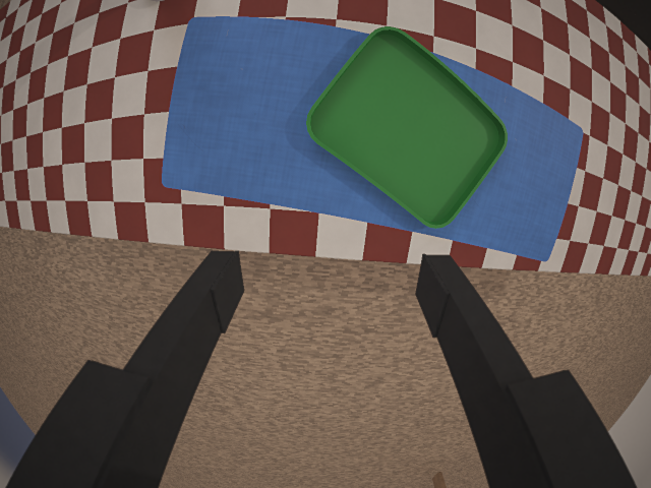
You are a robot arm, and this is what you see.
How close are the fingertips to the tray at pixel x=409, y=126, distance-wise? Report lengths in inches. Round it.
10
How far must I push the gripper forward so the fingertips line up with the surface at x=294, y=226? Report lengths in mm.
220
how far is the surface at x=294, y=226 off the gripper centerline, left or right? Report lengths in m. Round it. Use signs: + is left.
0.04
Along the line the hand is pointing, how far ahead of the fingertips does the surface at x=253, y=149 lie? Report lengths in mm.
226
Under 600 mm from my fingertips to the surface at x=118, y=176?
Yes
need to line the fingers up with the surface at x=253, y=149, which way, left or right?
left
